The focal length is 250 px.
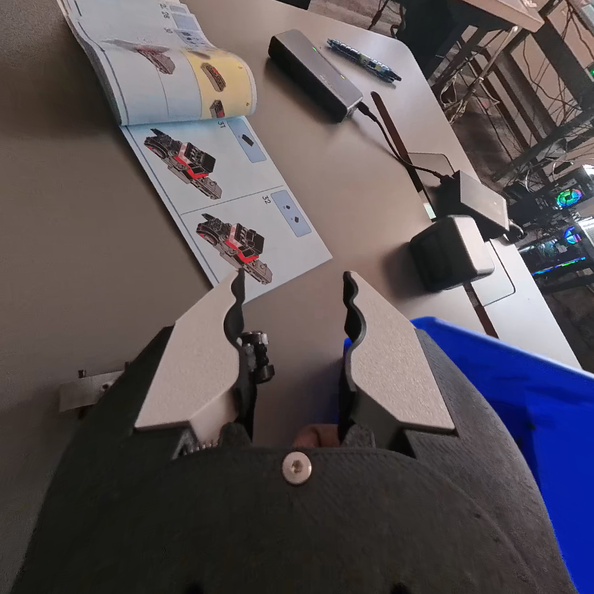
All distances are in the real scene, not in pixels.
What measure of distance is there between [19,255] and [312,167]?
0.276 m

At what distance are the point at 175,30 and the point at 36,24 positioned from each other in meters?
0.125

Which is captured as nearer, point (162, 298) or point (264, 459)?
point (264, 459)

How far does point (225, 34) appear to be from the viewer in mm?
311

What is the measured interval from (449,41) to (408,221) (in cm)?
122.7

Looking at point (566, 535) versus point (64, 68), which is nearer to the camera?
point (64, 68)

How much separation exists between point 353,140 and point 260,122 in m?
0.134

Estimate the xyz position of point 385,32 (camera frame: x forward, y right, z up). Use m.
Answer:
(2.396, 0.852, 2.541)

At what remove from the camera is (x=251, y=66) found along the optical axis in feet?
1.022

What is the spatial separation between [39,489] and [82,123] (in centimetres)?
26.9

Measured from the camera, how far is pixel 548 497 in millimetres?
269

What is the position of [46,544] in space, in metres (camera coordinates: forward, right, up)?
(0.043, -0.043, -0.043)

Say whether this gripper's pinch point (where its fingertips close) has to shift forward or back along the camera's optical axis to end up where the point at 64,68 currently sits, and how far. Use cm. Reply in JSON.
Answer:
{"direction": "forward", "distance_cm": 6.7}

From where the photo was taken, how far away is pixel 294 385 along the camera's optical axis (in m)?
0.213

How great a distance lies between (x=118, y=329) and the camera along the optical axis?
0.178 meters

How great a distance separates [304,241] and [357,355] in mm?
197

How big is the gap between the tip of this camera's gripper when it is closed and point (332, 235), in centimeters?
14.3

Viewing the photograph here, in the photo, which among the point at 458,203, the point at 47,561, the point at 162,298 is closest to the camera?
the point at 47,561

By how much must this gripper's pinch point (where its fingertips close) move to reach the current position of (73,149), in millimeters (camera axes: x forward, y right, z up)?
(50, -181, 105)

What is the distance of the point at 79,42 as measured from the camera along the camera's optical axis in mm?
224

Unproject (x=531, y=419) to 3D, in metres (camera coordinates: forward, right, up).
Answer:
(0.300, 0.283, -0.147)

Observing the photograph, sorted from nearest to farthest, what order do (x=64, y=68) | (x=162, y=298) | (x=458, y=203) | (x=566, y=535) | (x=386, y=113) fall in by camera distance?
(x=162, y=298) < (x=64, y=68) < (x=566, y=535) < (x=458, y=203) < (x=386, y=113)

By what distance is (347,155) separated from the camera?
0.331 meters

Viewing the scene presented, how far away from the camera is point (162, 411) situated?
64 millimetres

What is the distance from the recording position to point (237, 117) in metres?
0.276

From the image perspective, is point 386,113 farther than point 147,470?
Yes

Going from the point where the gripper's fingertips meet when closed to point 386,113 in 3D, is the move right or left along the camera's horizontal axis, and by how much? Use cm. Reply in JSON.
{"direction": "right", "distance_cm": 14.4}
